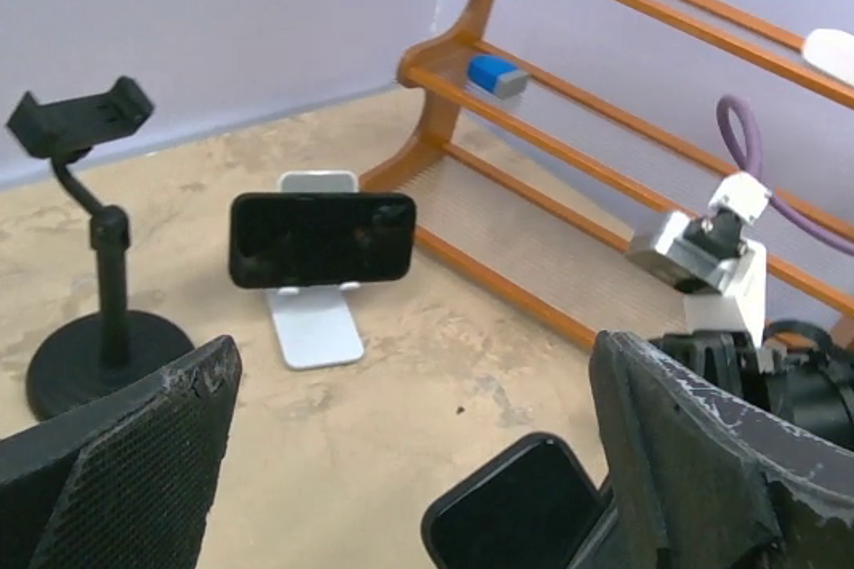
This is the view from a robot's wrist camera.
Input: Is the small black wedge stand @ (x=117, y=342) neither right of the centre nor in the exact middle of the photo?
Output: yes
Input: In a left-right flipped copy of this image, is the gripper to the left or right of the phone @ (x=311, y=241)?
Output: left
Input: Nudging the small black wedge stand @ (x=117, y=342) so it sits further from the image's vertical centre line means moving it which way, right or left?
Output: left
